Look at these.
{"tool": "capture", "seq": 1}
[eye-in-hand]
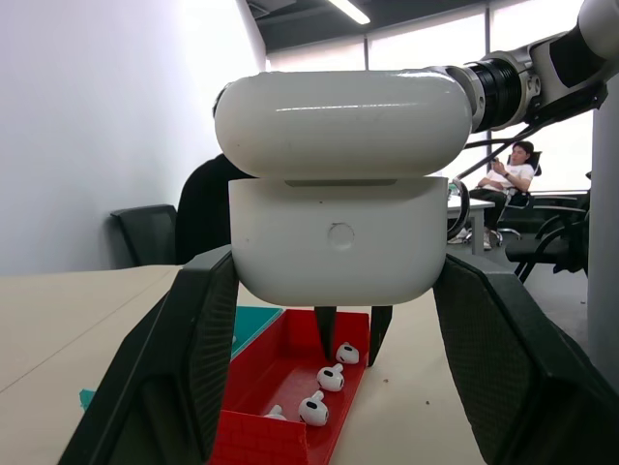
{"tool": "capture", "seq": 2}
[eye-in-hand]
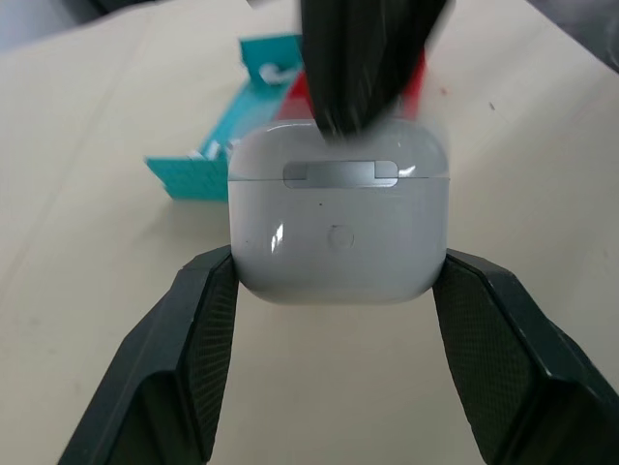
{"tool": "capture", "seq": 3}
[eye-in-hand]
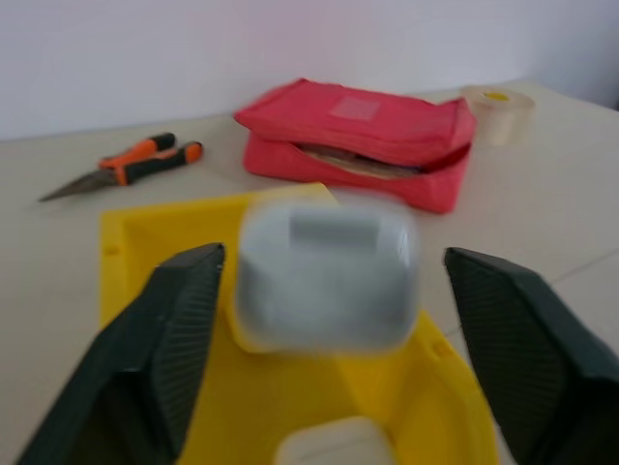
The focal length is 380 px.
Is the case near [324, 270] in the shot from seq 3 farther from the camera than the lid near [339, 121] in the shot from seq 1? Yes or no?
Yes.
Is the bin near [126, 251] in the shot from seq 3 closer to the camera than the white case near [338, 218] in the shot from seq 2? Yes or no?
No.
